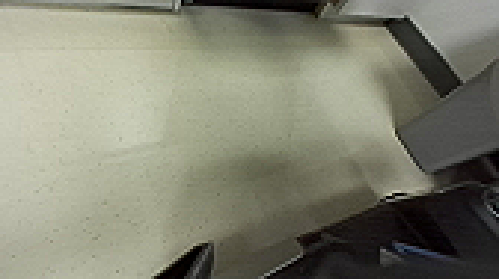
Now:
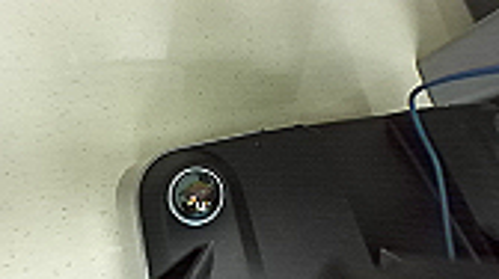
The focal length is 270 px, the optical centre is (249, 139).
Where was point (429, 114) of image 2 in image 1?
[427, 203]
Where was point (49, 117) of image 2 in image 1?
[85, 242]
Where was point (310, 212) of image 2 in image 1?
out of view
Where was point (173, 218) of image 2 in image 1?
out of view
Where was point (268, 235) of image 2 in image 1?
out of view
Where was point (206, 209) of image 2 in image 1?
out of view
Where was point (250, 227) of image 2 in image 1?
out of view
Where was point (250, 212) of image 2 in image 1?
out of view
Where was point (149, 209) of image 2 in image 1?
out of view
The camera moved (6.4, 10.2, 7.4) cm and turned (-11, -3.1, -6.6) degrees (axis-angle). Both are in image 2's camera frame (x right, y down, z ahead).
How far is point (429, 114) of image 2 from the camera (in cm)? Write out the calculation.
Match in image 1: (427, 203)
Lens distortion: small
Corrected for the turn = (427, 203) rotated by (11, 3.1, 6.6) degrees = (436, 172)
Shift in y = 172 − 114 = 58 px
Pixels from centre = 172 − 139 = 33 px
Depth = (focal length × move down − pixels from centre × move ahead) / shift = (270 × 10.2 − 33 × 7.4) / 58 = (2754 − 244.2) / 58 = 2509.8 / 58 = 43.3 cm
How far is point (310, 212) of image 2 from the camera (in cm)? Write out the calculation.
Match in image 1: out of view, so can't triangulate
Depth by eye ≈ 29.7 cm
